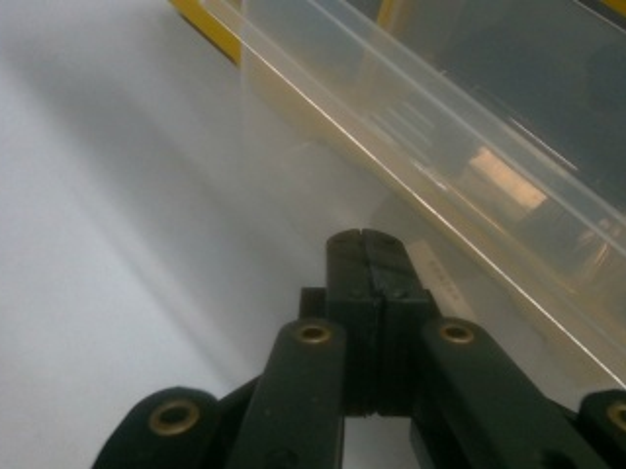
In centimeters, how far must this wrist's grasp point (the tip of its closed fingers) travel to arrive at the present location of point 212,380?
6.6

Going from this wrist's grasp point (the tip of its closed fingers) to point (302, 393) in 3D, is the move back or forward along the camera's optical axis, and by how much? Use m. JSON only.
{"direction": "back", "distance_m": 0.056}

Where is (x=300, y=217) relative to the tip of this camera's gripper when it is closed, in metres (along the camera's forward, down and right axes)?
(0.059, -0.013, -0.016)

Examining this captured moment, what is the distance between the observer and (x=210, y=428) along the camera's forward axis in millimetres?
56

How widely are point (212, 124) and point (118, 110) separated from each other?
0.136 feet

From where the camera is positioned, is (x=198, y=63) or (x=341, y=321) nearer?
(x=341, y=321)

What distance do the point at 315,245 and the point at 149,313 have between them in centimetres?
6.7

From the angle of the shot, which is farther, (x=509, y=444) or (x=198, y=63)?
(x=198, y=63)

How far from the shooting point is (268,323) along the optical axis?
0.502 feet

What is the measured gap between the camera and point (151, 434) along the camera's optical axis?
2.15 inches

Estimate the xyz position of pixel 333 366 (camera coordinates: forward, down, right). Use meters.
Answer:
(0.062, 0.019, 0.003)

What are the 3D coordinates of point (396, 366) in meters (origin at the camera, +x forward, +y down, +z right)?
(0.075, 0.023, 0.015)

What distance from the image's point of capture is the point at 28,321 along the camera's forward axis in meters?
0.139

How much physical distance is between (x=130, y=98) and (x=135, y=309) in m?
0.104

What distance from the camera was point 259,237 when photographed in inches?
6.71

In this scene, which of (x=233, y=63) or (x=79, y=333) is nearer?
(x=79, y=333)

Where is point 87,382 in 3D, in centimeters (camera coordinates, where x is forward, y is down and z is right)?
(13.3, 4.6, -7.0)

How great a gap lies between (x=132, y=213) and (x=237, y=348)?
0.068m

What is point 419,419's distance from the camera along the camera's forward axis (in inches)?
2.81

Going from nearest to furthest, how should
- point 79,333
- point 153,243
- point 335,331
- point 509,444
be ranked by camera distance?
1. point 509,444
2. point 335,331
3. point 79,333
4. point 153,243

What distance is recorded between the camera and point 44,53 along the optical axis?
202 mm

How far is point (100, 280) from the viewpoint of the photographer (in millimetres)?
150

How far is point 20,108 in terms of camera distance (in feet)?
0.602

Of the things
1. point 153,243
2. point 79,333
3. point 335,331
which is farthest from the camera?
point 153,243

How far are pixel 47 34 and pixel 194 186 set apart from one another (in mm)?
116

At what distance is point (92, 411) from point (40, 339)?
30 millimetres

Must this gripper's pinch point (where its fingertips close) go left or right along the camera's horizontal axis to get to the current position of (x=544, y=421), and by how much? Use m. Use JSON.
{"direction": "right", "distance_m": 0.018}
